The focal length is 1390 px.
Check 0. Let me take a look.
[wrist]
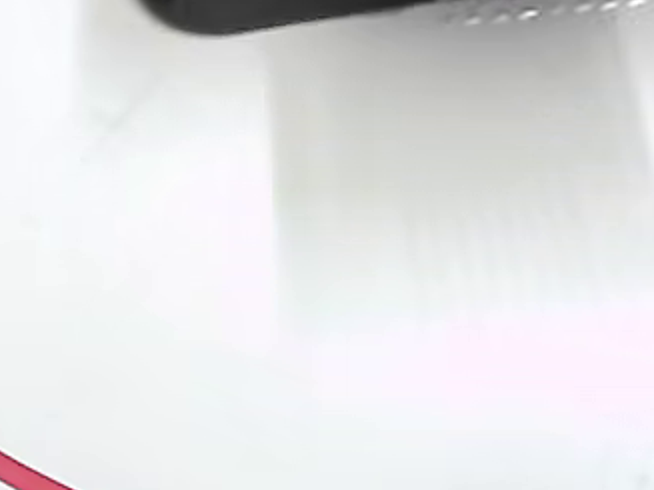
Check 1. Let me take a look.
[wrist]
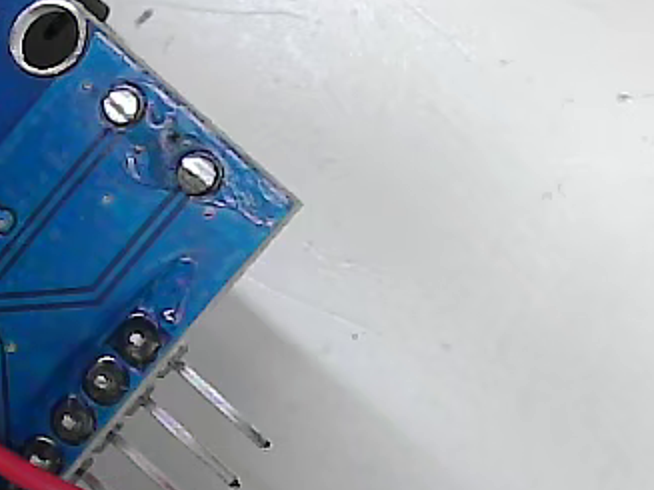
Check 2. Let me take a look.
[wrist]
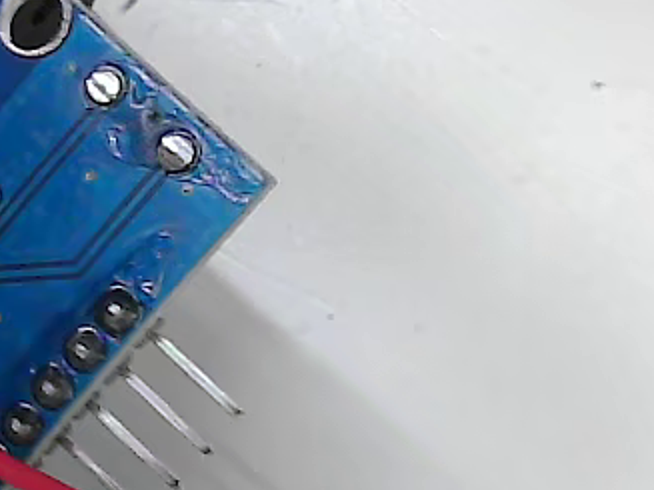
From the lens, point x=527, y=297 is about 15.9 cm away.
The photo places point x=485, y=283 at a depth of 16.0 cm.
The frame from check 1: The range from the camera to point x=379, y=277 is 15.6 cm.
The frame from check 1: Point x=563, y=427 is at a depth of 15.4 cm.
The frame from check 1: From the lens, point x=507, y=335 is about 15.5 cm away.
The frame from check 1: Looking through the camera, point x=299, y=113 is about 15.8 cm away.
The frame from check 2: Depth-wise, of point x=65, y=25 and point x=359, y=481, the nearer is point x=65, y=25.
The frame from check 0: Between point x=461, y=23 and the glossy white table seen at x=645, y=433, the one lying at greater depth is point x=461, y=23.
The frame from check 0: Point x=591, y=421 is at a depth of 29.0 cm.
